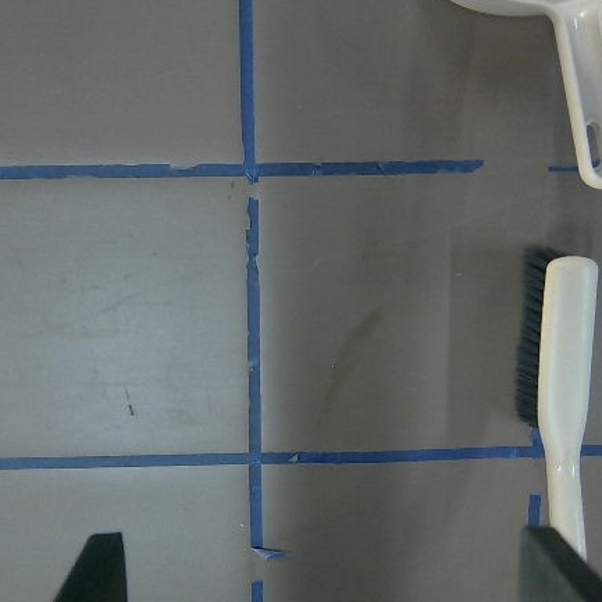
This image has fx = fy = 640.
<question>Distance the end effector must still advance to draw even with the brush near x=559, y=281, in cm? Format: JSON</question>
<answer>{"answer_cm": 33.9}</answer>
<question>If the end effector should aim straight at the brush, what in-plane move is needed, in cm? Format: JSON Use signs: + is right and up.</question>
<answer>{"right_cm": 21.1, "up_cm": 4.8}</answer>
